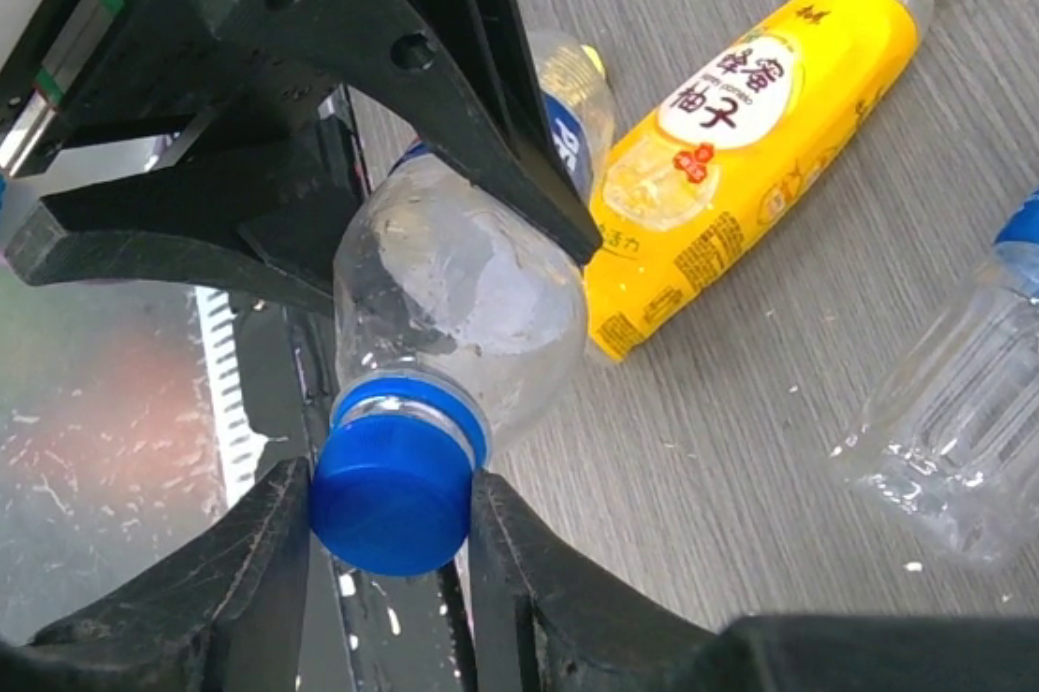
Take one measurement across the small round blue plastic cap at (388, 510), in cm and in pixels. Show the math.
Real span ≈ 2.8 cm
Opposite edges: (383, 575), (397, 416)
Span in the image = √((397 − 383)² + (575 − 416)²) = 160 px
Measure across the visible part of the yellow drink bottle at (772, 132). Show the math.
Real span ≈ 6.3 cm
Opposite edges: (705, 66), (817, 177)
Span in the image = √((817 − 705)² + (177 − 66)²) = 158 px
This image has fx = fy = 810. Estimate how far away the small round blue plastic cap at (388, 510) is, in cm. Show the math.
Distance from the camera = focal length × real span / span in the image = 810 × 2.8 / 160 = 14.2 cm
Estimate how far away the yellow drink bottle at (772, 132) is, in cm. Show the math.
Distance from the camera = focal length × real span / span in the image = 810 × 6.3 / 158 = 32.3 cm
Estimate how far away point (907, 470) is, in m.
0.259
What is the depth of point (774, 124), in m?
0.308
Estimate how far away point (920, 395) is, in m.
0.264
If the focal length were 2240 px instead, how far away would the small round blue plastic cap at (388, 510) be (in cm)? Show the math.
Distance from the camera = focal length × real span / span in the image = 2240 × 2.8 / 160 = 39.2 cm
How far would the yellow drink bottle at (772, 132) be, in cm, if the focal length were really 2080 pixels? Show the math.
Distance from the camera = focal length × real span / span in the image = 2080 × 6.3 / 158 = 82.9 cm
